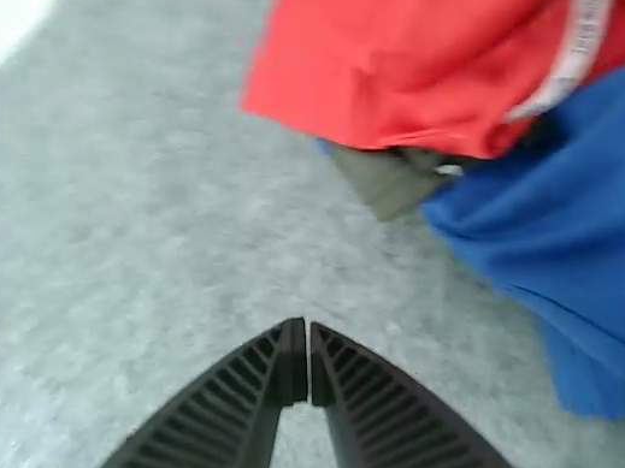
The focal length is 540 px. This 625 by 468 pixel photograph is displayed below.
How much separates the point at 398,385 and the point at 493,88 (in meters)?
0.129

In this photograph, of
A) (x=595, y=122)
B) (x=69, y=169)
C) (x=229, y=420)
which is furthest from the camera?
(x=69, y=169)

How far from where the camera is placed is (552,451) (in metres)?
0.204

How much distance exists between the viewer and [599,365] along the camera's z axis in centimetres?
18.6

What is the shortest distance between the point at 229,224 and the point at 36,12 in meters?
0.269

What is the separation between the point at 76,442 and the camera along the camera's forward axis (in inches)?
12.23

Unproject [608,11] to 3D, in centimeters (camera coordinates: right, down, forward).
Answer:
(9.9, -7.5, 17.9)

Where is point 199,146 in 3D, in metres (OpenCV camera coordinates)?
(-0.066, -0.051, 0.320)

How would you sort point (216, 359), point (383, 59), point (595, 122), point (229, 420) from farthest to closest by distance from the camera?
point (216, 359) → point (383, 59) → point (595, 122) → point (229, 420)

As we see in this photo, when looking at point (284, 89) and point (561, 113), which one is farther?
point (284, 89)

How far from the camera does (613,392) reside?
0.182 m

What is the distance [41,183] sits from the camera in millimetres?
376

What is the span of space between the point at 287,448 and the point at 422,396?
0.561ft

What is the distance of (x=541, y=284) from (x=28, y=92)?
38.2cm

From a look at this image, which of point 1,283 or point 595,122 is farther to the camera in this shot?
point 1,283

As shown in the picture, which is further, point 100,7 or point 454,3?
point 100,7

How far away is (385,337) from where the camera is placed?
24.3cm

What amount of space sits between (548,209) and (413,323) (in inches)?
3.18

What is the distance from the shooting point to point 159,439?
9.2 centimetres

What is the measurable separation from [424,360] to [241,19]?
0.226 meters

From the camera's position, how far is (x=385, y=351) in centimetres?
24.2

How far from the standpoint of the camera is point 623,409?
0.180 m

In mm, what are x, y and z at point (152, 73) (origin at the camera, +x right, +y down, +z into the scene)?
(-102, -102, 353)
